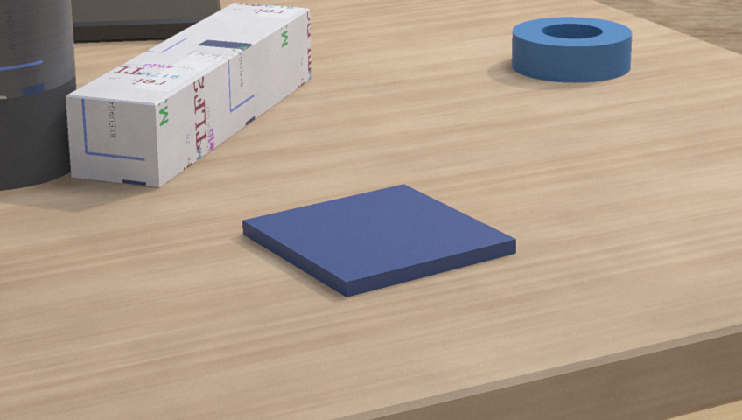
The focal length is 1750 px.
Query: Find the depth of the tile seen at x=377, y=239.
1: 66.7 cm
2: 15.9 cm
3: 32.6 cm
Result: 1
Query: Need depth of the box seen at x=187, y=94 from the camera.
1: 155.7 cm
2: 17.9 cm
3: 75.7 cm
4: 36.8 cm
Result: 3
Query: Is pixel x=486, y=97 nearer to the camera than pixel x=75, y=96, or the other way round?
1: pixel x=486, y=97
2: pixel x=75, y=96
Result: 2
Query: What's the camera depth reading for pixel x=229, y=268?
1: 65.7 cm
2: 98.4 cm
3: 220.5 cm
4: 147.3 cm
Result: 1
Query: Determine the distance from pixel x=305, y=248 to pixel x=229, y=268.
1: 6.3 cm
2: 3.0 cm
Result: 2
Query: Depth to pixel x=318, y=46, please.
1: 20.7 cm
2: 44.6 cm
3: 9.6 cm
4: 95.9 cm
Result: 4
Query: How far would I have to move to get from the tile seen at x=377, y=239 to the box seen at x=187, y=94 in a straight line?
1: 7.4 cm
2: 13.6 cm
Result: 2
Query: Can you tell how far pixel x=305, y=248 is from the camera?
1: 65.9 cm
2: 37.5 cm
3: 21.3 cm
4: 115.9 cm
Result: 1
